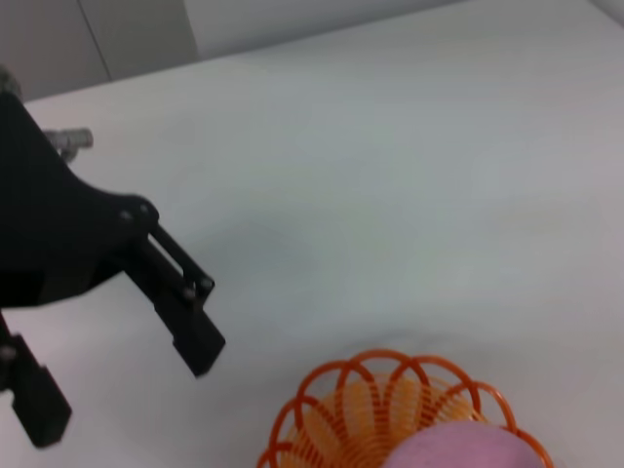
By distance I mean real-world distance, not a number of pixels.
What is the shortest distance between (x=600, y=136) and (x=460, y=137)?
0.100 metres

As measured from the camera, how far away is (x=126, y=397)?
0.340m

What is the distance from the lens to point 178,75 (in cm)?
59.3

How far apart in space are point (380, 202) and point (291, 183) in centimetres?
7.4

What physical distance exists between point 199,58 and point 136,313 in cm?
37.7

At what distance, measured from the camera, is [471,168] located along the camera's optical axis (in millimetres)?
437

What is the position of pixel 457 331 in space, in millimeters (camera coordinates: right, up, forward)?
(80, -55, 340)

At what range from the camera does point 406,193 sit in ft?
1.402

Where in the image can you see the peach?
(463, 451)

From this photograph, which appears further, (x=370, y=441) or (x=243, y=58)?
(x=243, y=58)

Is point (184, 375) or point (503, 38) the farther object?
point (503, 38)

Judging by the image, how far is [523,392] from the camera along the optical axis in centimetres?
30.9

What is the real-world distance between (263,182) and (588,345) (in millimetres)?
253

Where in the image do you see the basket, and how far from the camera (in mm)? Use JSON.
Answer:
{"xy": [370, 410], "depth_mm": 283}

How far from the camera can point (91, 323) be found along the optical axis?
0.382 meters

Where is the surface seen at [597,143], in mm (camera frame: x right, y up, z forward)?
(204, 67, 437)

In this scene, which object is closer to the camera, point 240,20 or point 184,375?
point 184,375

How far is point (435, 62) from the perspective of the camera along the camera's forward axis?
0.545 meters

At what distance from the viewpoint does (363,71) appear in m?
0.552
